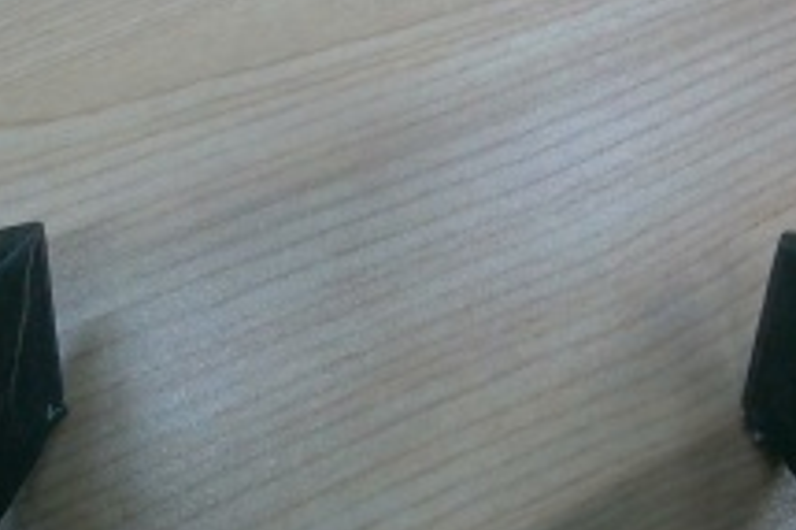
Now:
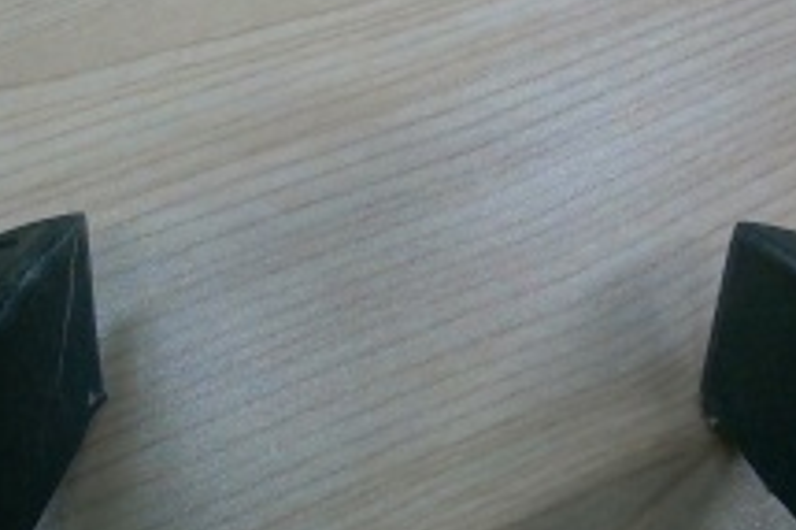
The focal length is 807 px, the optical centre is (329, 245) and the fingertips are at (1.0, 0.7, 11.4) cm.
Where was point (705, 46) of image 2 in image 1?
[765, 70]
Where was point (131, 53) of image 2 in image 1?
[165, 84]
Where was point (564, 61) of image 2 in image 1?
[618, 88]
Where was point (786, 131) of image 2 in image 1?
out of view
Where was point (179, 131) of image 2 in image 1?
[219, 168]
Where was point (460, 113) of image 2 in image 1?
[515, 143]
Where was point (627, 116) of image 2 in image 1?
[689, 146]
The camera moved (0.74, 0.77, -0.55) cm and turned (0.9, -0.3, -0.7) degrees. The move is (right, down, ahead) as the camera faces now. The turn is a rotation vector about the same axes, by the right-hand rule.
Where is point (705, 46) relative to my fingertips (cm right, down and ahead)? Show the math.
In image 1: (765, 70)
Lens distortion: small
With the camera's turn undone = (765, 70) rotated by (-0.9, 0.3, 0.7) degrees = (771, 88)
Parallax in x = 771 − 705 = 66 px
Pixels from centre = 771 − 329 = 442 px
Depth = (focal length × move right − pixels from centre × move ahead) / parallax = (807 × 0.74 − 442 × (-0.55)) / 66 = (597.18 − (-243.1)) / 66 = 840.28 / 66 = 12.7 cm
Right of the camera = (x − centre x) × depth / focal length = (705 − 329) × 12.7 / 807 = 5.9 cm
Down from the camera = (y − centre y) × depth / focal length = (46 − 245) × 12.7 / 807 = -3.1 cm
From the fingertips = (right, down, depth) − fingertips = (5.9, -3.1, 12.7) − (1.0, 0.7, 11.4) = (4.9, -3.8, 1.3) cm
If I closed now, would that point be between the fingertips? no
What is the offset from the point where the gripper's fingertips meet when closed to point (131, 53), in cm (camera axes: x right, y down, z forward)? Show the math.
In image 1: (165, 84)
Lens distortion: small
With the camera's turn undone = (165, 84) rotated by (-0.9, 0.3, 0.7) degrees = (172, 95)
Parallax in y = 95 − 53 = 42 px
Pixels from centre = 95 − 245 = -150 px
Depth = (focal length × move down − pixels from centre × move ahead) / parallax = (807 × 0.77 − (-150) × (-0.55)) / 42 = (621.39 − 82.5) / 42 = 538.89 / 42 = 12.8 cm
Right of the camera = (x − centre x) × depth / focal length = (131 − 329) × 12.8 / 807 = -3.1 cm
Down from the camera = (y − centre y) × depth / focal length = (53 − 245) × 12.8 / 807 = -3.0 cm
From the fingertips = (right, down, depth) − fingertips = (-3.1, -3.0, 12.8) − (1.0, 0.7, 11.4) = (-4.1, -3.7, 1.4) cm
If I closed now, would that point be between the fingertips? no
